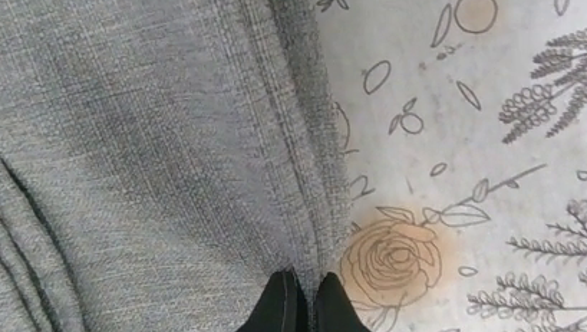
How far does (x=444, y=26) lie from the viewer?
0.14m

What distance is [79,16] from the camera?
0.14 meters

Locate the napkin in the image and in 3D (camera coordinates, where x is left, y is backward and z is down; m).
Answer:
(38, 94), at (0.060, -0.148, -0.017)

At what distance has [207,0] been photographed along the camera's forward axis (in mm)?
130

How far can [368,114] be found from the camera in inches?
5.74

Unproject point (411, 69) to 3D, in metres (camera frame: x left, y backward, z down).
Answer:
(-0.027, -0.141, -0.022)

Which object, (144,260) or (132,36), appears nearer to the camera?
(132,36)

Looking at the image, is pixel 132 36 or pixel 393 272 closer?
pixel 132 36

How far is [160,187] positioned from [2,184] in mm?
39

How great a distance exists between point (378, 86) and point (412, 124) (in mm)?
12

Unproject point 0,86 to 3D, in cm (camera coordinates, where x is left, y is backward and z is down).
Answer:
(6.8, -14.8, -1.8)

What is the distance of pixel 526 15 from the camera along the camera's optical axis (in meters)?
0.14

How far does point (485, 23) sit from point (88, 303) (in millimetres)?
124

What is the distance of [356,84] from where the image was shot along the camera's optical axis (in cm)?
14.4

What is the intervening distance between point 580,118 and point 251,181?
0.08 metres

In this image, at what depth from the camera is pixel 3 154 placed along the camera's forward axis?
0.504ft

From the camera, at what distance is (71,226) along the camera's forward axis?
0.525 ft
